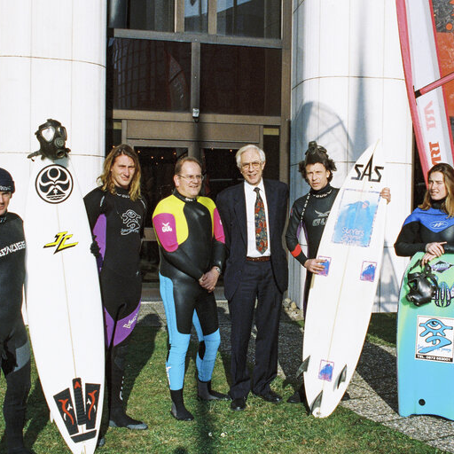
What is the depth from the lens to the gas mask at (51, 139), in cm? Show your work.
Edges: (27, 155), (68, 155)
Physical span parallel to the image plane ≈ 23.0 cm
Apparent span = 68 - 27 = 41 px
Focal length ≈ 580 px
Distance from the camera = focal length * physical span / apparent span = 580 * 23.0 / 41 = 325.4 cm
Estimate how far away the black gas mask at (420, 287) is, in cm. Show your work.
Edges: (418, 264), (418, 306)
Physical span parallel to the image plane ≈ 26.5 cm
Apparent span = 306 - 264 = 42 px
Distance from the camera = focal length * physical span / apparent span = 580 * 26.5 / 42 = 366.0 cm
